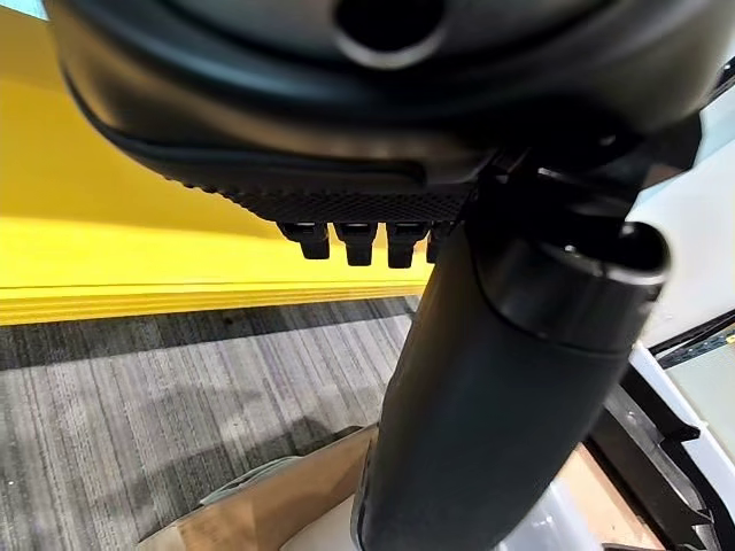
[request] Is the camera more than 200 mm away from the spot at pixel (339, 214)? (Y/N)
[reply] N
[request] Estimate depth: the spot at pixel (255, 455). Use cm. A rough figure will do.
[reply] ~47 cm
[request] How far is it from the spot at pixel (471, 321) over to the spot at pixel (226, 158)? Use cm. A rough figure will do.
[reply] ~6 cm
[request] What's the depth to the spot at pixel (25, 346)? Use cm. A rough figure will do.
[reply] ~39 cm
